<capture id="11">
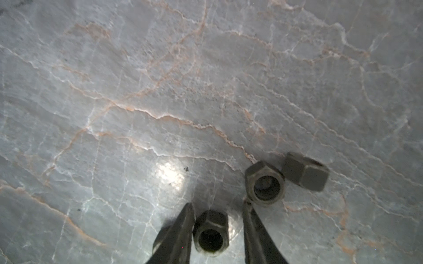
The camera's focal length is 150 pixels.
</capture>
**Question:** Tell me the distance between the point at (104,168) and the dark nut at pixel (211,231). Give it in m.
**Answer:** About 0.079 m.

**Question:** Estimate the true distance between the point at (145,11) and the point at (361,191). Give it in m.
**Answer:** About 0.164 m.

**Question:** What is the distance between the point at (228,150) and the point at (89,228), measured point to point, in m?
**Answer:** About 0.110 m.

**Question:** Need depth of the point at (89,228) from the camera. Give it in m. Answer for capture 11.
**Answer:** About 0.104 m.

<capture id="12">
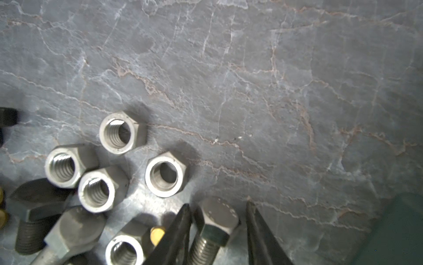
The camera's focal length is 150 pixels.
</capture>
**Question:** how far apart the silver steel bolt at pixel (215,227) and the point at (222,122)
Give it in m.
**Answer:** About 0.056 m.

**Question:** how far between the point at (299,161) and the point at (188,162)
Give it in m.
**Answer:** About 0.070 m.

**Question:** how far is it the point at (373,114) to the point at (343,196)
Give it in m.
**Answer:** About 0.050 m.

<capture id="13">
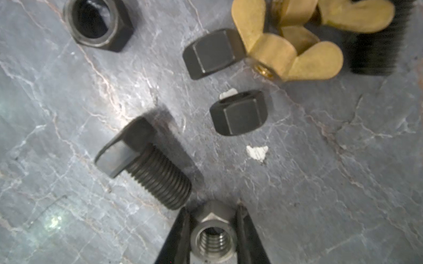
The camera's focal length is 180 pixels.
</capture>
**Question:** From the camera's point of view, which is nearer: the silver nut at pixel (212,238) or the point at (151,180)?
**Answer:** The point at (151,180).

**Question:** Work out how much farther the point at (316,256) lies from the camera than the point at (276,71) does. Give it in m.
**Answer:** About 0.041 m.

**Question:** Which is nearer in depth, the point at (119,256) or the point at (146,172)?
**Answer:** The point at (146,172).

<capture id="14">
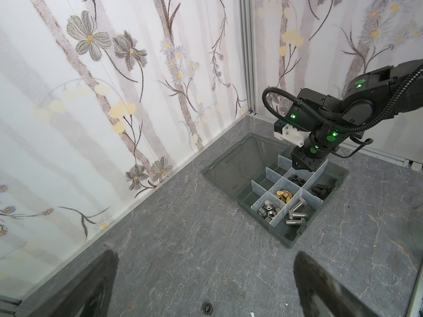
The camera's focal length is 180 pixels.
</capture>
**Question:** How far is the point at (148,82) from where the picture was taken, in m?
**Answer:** About 0.576 m.

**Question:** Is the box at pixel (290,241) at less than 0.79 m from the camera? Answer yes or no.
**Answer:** Yes.

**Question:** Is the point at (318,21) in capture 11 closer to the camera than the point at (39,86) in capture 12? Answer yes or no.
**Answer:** Yes.

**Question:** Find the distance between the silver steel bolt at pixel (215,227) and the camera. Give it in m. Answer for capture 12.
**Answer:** About 0.080 m.

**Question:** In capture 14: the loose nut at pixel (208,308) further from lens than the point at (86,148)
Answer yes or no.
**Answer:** No.

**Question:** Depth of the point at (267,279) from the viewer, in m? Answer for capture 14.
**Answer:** About 0.440 m.

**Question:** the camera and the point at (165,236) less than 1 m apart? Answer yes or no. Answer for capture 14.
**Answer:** Yes.

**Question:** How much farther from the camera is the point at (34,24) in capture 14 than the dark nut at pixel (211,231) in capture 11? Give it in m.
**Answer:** 0.269 m.

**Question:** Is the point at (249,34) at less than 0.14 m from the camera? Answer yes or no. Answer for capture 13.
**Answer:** Yes.

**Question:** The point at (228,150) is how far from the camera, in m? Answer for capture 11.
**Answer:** About 0.093 m.

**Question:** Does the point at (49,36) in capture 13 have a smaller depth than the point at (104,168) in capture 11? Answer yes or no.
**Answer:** Yes.

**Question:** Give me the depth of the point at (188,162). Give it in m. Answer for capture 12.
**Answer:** About 0.096 m.

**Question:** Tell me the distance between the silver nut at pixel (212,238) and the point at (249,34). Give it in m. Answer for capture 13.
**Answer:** About 0.093 m.

